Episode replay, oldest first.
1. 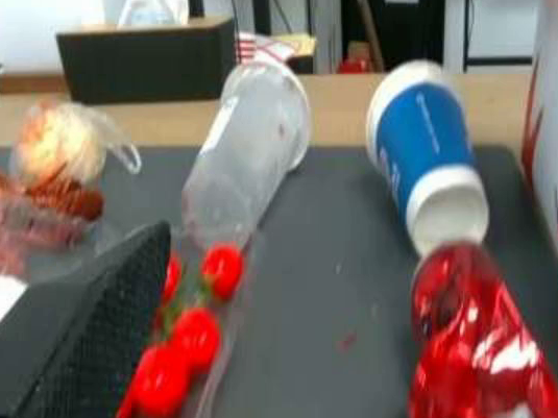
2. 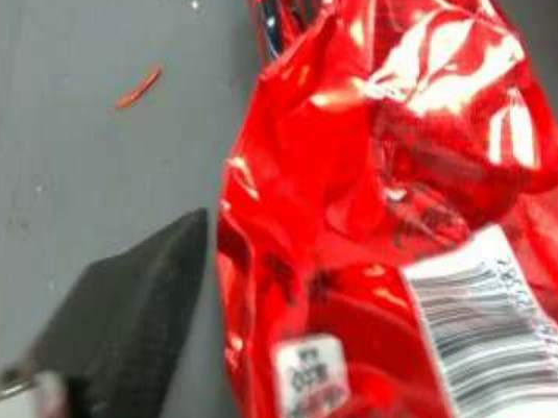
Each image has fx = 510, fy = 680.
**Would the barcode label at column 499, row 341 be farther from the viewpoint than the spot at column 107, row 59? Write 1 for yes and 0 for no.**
0

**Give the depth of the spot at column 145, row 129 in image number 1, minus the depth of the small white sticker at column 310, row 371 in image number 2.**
595 mm

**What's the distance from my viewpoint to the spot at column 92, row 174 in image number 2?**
161 mm

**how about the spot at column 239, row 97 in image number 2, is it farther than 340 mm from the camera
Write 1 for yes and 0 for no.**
0

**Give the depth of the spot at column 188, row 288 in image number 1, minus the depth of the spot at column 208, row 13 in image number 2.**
170 mm

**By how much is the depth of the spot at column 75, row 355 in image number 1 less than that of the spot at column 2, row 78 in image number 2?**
103 mm

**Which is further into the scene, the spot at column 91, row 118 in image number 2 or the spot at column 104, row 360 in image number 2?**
the spot at column 91, row 118 in image number 2

